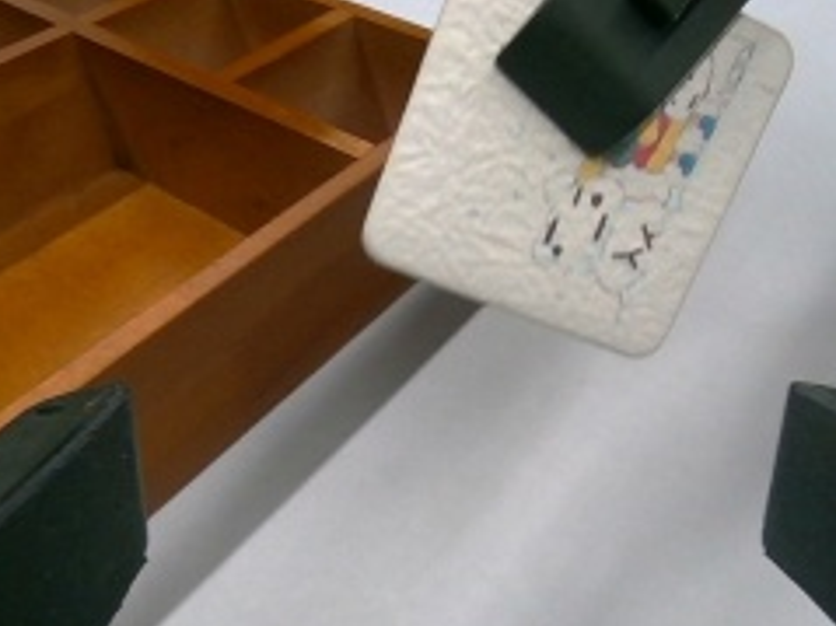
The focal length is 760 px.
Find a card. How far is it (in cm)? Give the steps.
Location: (575, 169)
Edges: (413, 84), (729, 200)
Size in the image = sqrt((729 - 413)**2 + (200 - 84)**2) = 337 px
Real size ~ 5.7 cm
Distance from the camera = focal length * real size / size in the image = 760 * 5.7 / 337 = 12.9 cm
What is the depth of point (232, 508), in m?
0.19
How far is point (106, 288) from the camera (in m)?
0.23
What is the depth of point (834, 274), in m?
0.24
